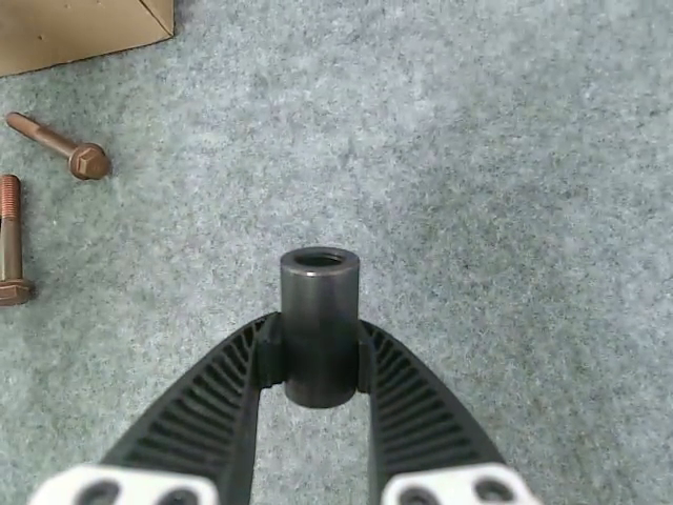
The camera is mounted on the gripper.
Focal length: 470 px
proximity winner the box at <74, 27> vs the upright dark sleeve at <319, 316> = upright dark sleeve
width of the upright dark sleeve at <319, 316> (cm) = 1.9
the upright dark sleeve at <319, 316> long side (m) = 0.043
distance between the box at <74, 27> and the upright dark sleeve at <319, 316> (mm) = 237
